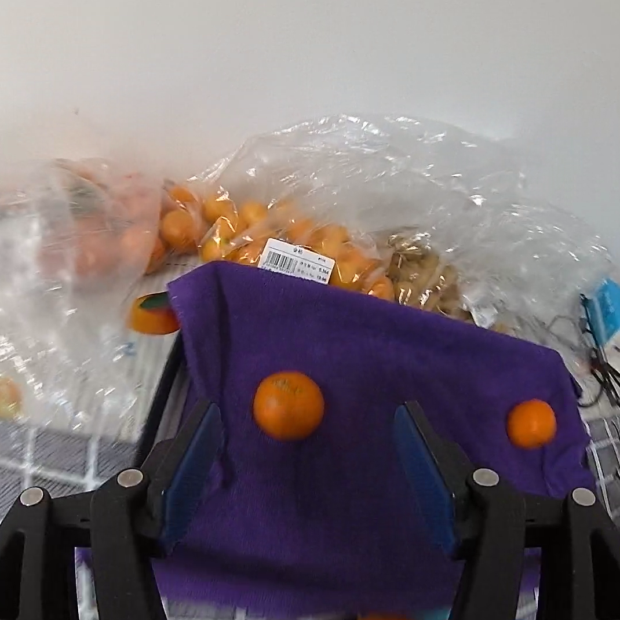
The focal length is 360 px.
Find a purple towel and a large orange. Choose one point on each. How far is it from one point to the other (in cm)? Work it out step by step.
Purple towel: pixel (314, 524), depth ~ 17.8 cm
Large orange: pixel (289, 399), depth ~ 19.6 cm
Gap across the image ~ 7.3 cm
Depth gap = 19.6 - 17.8 = 1.8 cm
Distance = sqrt(gap across the image**2 + depth gap**2) = sqrt(7.3**2 + 1.8**2) = 7.5 cm
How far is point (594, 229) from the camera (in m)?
0.380
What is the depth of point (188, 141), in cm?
30.1
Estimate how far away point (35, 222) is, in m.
0.183
